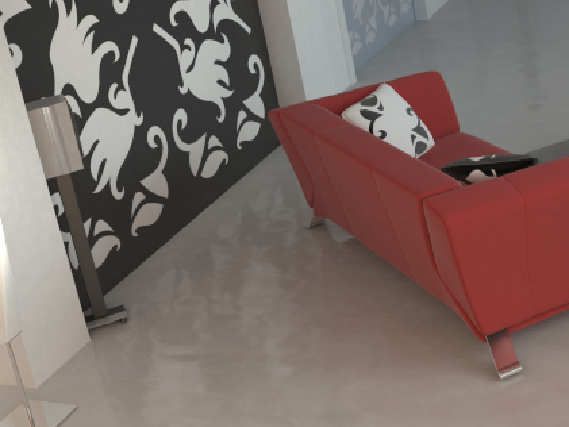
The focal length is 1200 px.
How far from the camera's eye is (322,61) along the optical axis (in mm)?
7564

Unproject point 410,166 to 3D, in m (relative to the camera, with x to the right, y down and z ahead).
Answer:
(0.51, -0.19, 4.82)

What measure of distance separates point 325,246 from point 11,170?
168cm

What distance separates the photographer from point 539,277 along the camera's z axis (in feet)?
15.4

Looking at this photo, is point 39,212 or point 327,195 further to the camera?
point 327,195

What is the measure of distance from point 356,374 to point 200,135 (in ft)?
7.46

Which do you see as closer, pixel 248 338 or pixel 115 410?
pixel 115 410

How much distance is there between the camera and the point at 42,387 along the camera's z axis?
531 centimetres

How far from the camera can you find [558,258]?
4707 millimetres

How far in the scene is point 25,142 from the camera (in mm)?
5178

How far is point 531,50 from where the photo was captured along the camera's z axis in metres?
8.29

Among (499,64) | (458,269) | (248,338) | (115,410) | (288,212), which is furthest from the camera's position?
(499,64)

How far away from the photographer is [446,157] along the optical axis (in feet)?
18.9

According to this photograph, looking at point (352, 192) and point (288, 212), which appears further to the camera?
point (288, 212)

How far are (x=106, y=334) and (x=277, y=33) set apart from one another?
2.45 m

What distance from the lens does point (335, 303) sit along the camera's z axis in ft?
17.9

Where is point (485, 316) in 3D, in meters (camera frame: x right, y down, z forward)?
(0.78, 0.40, 4.65)

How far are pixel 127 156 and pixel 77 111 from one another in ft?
1.49

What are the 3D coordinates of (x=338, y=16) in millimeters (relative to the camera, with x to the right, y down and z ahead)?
(372, -1355, 8177)

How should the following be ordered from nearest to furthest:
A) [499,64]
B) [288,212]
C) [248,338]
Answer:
[248,338], [288,212], [499,64]

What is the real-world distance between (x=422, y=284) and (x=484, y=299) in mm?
486

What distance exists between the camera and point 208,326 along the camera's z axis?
5.51 meters

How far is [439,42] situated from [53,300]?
4.47 meters
